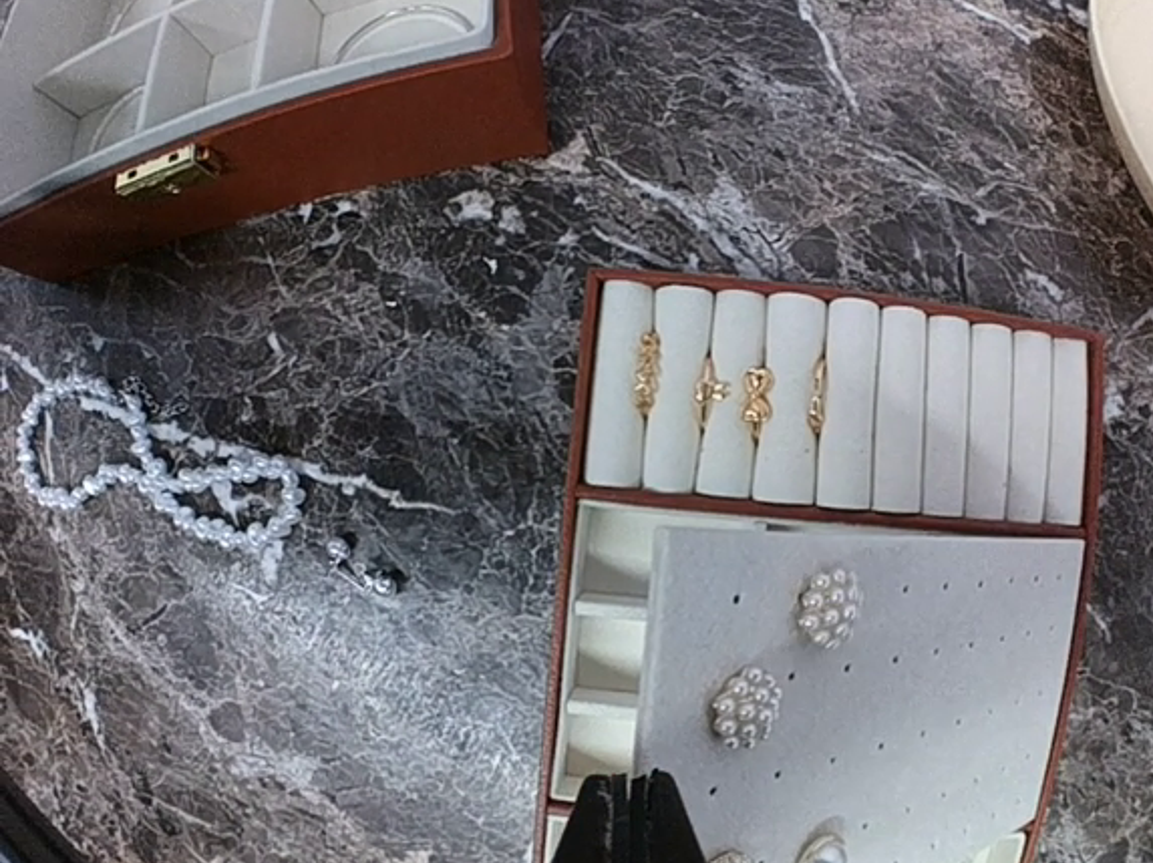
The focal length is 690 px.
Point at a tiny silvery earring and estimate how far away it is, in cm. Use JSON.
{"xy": [830, 602], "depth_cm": 11.1}
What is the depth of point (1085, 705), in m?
0.187
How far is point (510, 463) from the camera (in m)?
0.206
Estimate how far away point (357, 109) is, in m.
0.166
